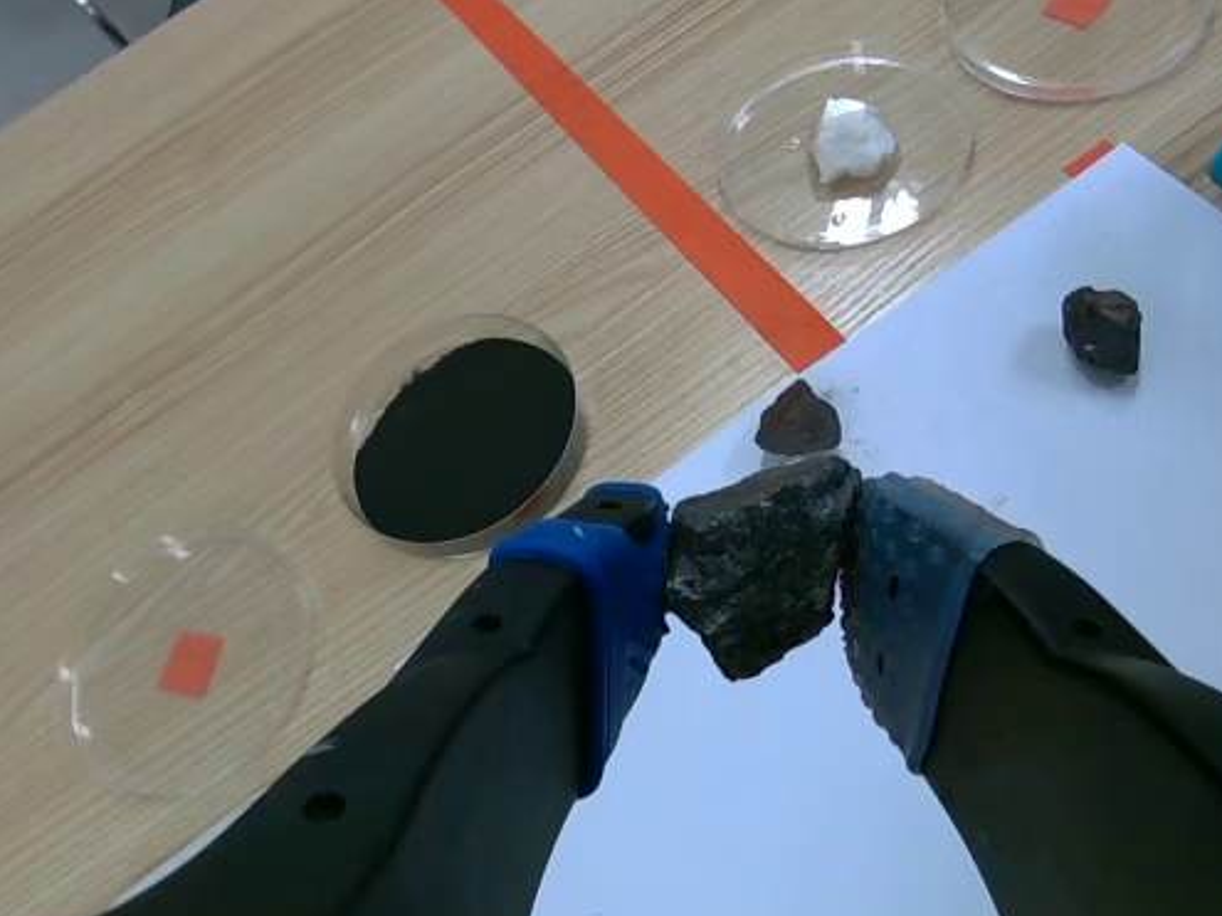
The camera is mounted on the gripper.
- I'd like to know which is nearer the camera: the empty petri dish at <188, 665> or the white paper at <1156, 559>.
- the white paper
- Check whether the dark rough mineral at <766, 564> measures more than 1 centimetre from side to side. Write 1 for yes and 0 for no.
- 1
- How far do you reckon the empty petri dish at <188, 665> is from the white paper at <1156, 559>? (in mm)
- Roughly 302 millimetres.
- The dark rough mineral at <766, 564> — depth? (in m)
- About 0.135 metres from the camera.
